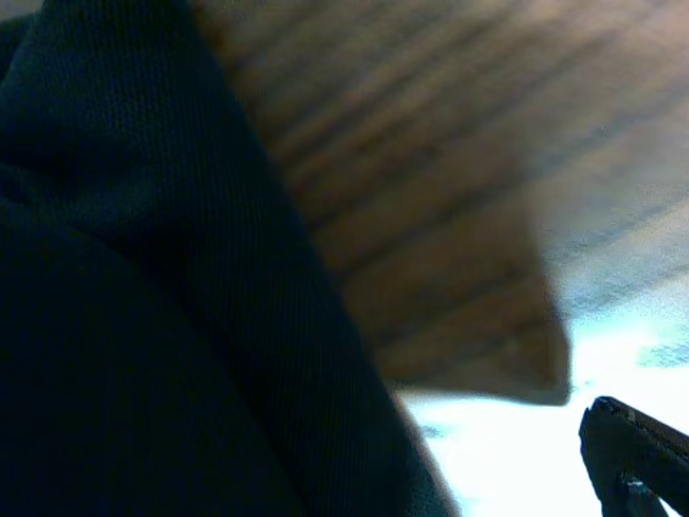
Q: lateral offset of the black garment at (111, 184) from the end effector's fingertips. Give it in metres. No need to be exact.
0.05 m to the left, approximately.
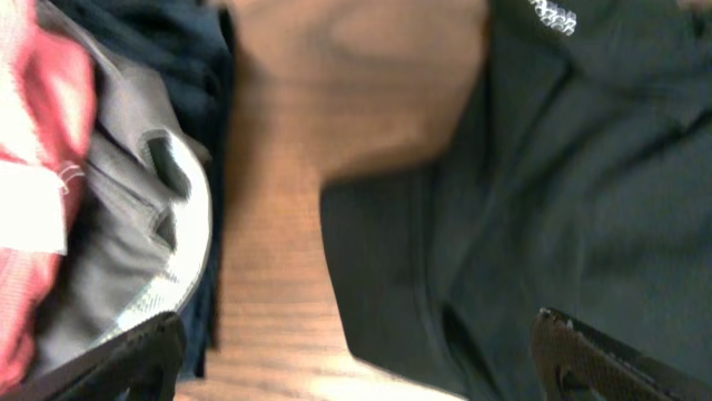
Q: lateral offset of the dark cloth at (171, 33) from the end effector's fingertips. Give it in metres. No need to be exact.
0.12 m to the left, approximately.
